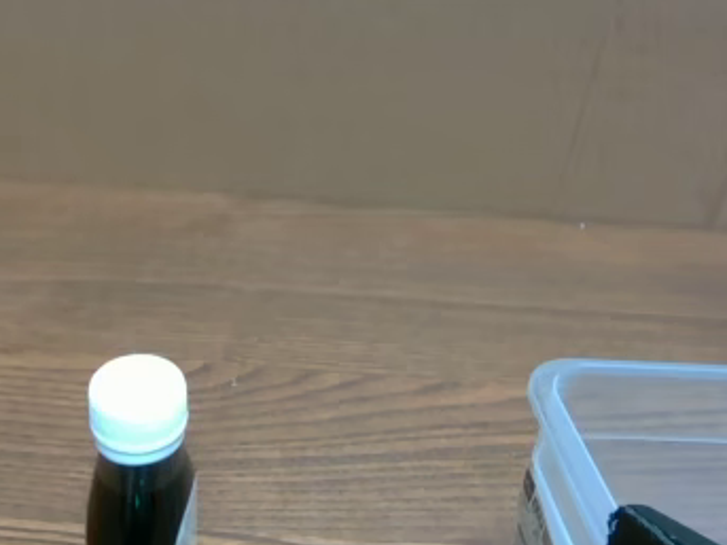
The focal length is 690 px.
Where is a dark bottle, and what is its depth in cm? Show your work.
Pixel: (140, 503)
Edges: (90, 507), (196, 507)
Span in pixels = 196 - 90 = 106 px
Actual span ≈ 3.3 cm
Depth = focal length · actual span / span in pixels = 690 · 3.3 / 106 = 21.5 cm
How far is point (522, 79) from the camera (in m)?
0.553
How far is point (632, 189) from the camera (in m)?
0.599
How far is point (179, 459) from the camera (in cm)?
21.0
